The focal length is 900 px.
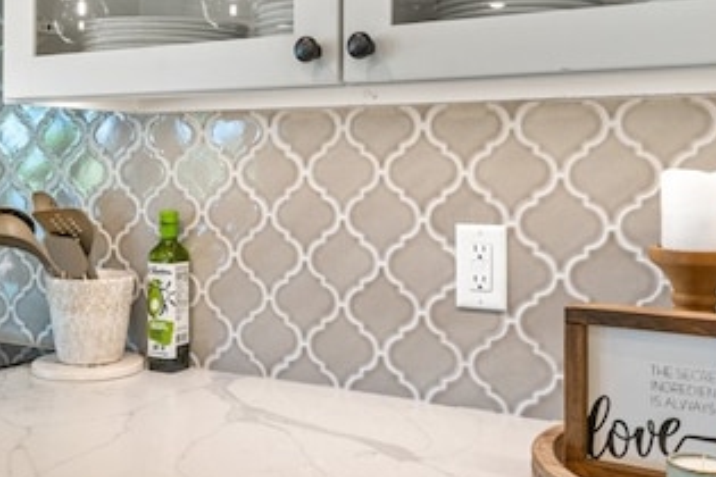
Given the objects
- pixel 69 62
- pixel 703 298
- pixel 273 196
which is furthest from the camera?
pixel 273 196

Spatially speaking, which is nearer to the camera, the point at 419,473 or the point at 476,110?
the point at 419,473

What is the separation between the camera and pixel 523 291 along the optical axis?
51.9 inches

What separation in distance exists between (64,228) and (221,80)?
1.77 feet

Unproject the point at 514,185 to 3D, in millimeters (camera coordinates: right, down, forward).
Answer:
(222, -78, 1318)

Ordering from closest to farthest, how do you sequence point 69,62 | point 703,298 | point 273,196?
point 703,298 → point 69,62 → point 273,196

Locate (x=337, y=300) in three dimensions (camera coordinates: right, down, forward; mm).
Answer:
(-35, 98, 1452)

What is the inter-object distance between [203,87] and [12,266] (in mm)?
822

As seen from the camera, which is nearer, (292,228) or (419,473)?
(419,473)

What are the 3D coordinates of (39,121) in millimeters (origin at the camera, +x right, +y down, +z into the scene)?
(-627, -230, 1720)

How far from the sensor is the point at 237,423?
1259mm

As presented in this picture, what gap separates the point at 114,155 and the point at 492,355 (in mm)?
777

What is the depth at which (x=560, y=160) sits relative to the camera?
4.22 ft

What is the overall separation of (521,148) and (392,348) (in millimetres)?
363

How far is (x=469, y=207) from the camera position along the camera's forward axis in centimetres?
135

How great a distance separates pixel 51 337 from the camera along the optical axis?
1728 mm

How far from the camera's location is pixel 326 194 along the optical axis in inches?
57.2

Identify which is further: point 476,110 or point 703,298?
point 476,110

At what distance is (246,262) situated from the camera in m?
1.53

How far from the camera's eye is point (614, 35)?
0.94 meters

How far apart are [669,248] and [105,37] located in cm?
80

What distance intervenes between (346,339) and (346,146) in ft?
1.00

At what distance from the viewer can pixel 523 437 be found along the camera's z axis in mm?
1238
